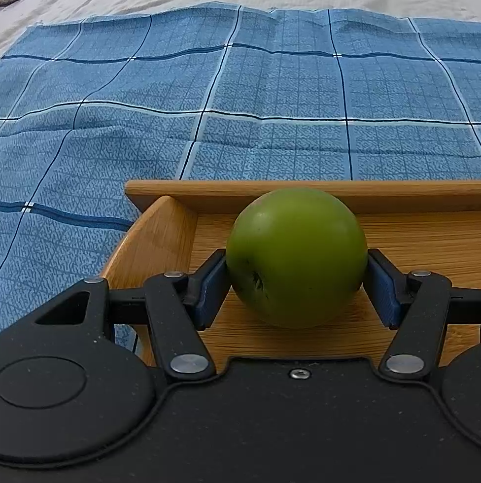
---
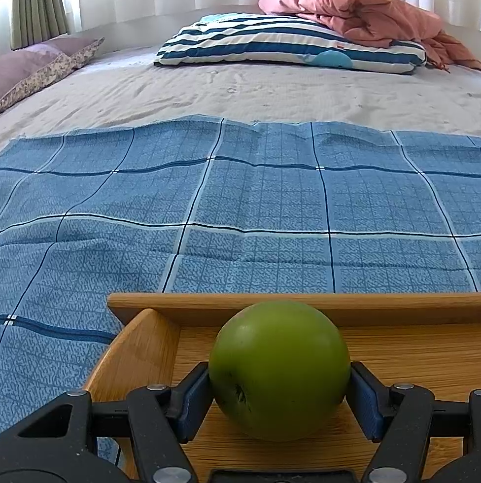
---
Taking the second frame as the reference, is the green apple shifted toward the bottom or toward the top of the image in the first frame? toward the top
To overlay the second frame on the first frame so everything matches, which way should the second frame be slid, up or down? up
